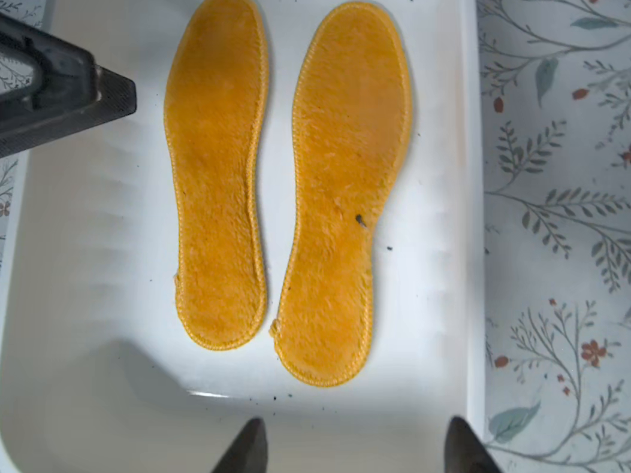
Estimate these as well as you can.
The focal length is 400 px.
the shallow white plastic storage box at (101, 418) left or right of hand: left
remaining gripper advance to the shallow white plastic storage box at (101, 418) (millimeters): 90
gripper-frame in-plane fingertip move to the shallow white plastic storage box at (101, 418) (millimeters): 147 to the left; 110 down
